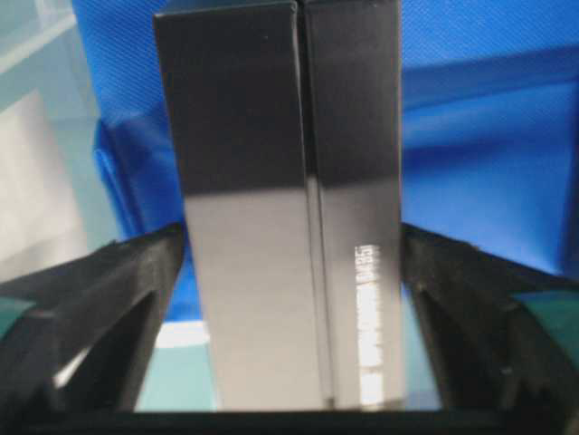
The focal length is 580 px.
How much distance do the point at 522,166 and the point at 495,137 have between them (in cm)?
1.9

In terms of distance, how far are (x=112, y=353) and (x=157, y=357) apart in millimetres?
173

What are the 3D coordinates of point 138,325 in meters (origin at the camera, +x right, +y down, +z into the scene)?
(-0.034, 0.027, 0.139)

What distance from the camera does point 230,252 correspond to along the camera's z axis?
143 mm

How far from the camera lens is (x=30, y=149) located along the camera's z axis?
0.156 meters

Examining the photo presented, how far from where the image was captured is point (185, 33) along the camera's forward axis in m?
0.120

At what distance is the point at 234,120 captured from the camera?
5.06 inches

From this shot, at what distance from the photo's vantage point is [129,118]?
8.40 inches

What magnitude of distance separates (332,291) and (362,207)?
0.082ft

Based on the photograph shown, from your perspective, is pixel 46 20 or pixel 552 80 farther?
pixel 552 80

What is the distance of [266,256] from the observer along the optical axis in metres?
0.143

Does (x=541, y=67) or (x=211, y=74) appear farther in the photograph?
(x=541, y=67)

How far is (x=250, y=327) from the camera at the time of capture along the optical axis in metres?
0.152

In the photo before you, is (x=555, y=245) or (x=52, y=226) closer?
(x=52, y=226)

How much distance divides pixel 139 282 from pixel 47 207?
4.8cm

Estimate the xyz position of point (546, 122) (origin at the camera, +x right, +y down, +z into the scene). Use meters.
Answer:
(0.108, -0.036, 0.232)

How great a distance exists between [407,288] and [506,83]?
11.6 cm

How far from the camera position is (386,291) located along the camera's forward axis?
15.1 cm

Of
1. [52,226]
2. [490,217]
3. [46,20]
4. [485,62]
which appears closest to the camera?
[52,226]

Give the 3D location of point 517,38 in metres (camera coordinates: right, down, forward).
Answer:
(0.089, -0.066, 0.217)

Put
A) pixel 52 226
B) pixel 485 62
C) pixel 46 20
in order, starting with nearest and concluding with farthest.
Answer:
1. pixel 52 226
2. pixel 46 20
3. pixel 485 62

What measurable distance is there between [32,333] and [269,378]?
81mm

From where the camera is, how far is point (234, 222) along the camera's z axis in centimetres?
13.9
